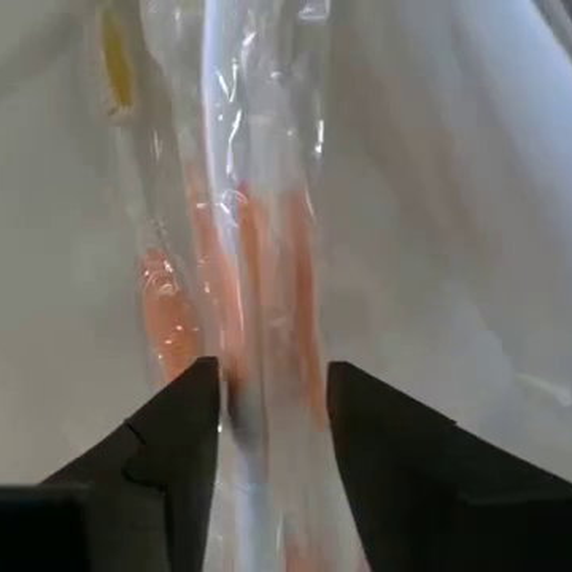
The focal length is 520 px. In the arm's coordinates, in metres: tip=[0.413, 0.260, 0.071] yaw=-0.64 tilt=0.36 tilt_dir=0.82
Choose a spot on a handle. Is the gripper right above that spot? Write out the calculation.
Handle: at (269, 382)
Spot straight below the gripper: (269, 373)
Gap right in the picture ~ 0.000 m
Gap up in the picture ~ -0.002 m
Picture right, in the arm's axes = (cos(yaw), sin(yaw)) = (cos(-0.64), sin(-0.64)) = (0.802, -0.597)
Picture up, in the arm's axes = (-sin(yaw), cos(yaw)) = (0.597, 0.802)
Move = gap right * picture right + gap up * picture up = 0.000 * (0.802, -0.597) + (-0.002) * (0.597, 0.802) = (-0.001, -0.002) m
New position = tip + move = (0.413, 0.260) + (-0.001, -0.002) = (0.412, 0.258) m
Distance to move = sqrt((-0.001)**2 + (-0.002)**2) = 0.002 m
Lined up (within 0.02 m)? 0.002 < 0.02, so yes
